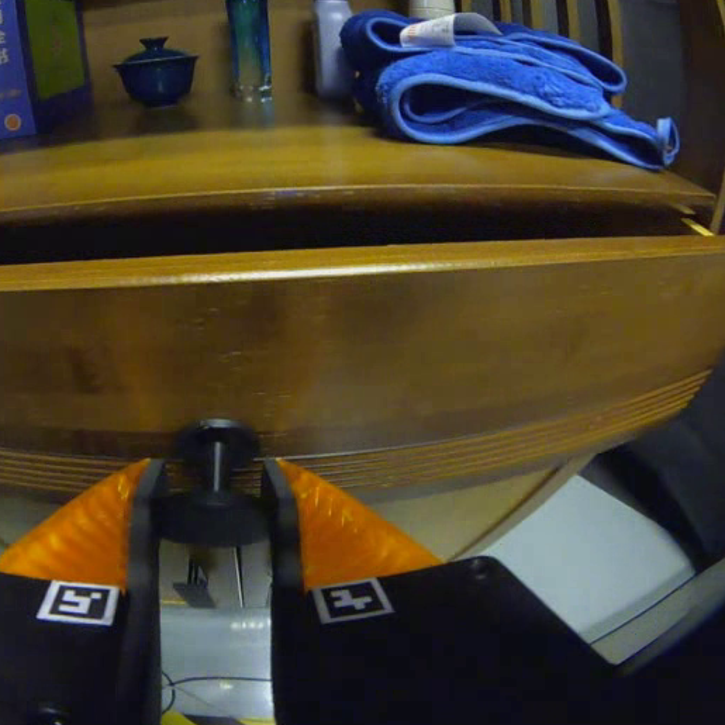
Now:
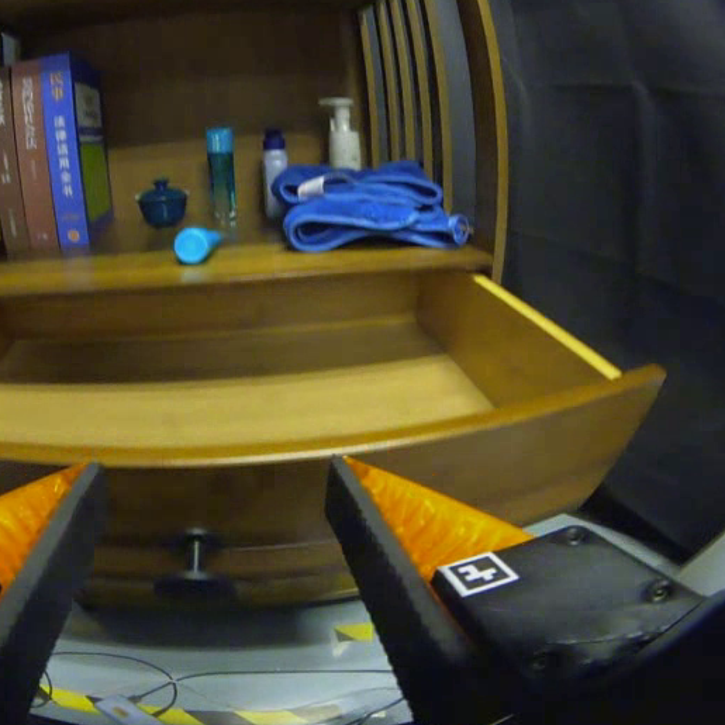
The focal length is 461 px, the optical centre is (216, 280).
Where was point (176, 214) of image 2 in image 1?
[178, 87]
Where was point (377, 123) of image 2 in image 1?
out of view
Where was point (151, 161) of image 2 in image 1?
[144, 22]
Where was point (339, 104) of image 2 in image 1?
out of view
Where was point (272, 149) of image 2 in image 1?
out of view
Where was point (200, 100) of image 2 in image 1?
out of view
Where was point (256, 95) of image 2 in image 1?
out of view
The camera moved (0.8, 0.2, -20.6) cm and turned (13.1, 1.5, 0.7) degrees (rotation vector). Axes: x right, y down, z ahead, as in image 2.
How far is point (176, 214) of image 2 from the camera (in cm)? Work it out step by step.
Match in image 1: (178, 87)
Lens distortion: too large to triangulate
Estimated depth ≈ 58.7 cm
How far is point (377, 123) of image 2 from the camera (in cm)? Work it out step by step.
Match in image 1: out of view, so can't triangulate
Estimated depth ≈ 59.5 cm
